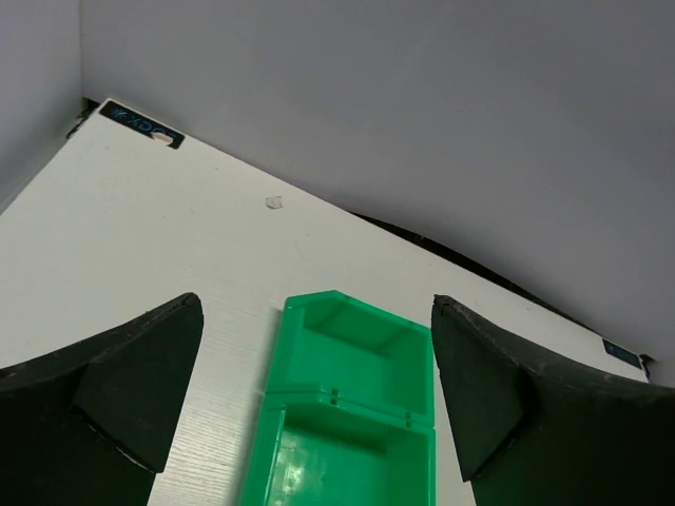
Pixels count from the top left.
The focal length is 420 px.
the green plastic three-compartment bin near (348, 369) z-depth = 52.0 cm
the point at (275, 290) z-depth = 53.5 cm
the point at (45, 140) z-depth = 52.5 cm
the point at (77, 150) z-depth = 50.8 cm
the point at (168, 419) z-depth = 11.9 cm
